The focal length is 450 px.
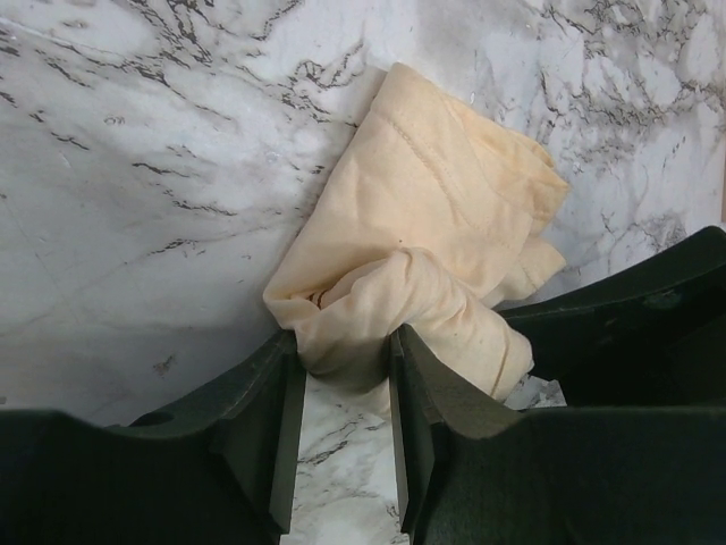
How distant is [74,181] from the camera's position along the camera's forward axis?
0.341 feet

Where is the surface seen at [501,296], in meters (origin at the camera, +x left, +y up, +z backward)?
(-0.059, -0.008, -0.195)

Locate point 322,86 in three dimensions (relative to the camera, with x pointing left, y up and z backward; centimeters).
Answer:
(1.4, 6.0, -13.9)

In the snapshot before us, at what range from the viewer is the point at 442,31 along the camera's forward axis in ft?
0.538

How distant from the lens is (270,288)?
14.0cm

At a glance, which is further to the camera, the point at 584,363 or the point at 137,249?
the point at 584,363

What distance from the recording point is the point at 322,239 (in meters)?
0.140

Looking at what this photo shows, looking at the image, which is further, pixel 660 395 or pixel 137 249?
pixel 660 395

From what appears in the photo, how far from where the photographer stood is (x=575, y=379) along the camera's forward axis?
0.226 meters

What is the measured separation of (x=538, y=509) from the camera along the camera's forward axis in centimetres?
3.5

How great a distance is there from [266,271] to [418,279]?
0.048m

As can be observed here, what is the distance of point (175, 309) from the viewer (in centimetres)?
12.6

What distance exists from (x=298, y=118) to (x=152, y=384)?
0.090m

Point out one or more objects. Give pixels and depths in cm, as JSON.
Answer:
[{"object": "cloth", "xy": [432, 215], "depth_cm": 15.7}]

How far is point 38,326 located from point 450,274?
0.416 ft

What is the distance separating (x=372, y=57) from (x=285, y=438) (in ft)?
0.401

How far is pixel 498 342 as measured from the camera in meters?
0.161

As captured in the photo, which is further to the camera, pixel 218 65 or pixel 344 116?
pixel 344 116
